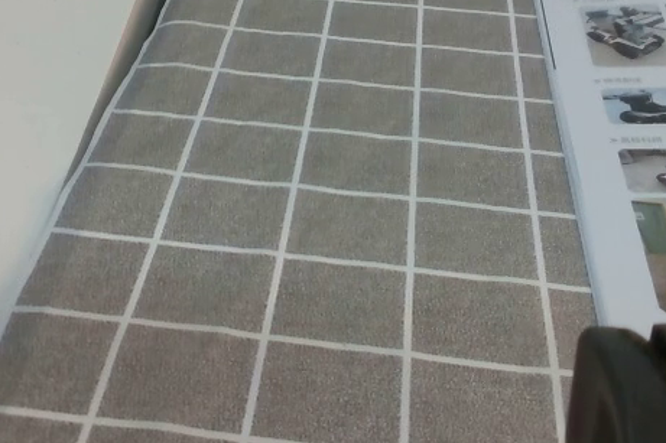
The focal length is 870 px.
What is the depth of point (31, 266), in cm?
32.3
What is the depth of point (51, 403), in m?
0.277
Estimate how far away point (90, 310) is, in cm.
30.6
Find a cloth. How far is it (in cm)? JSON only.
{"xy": [321, 176], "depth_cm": 36.4}
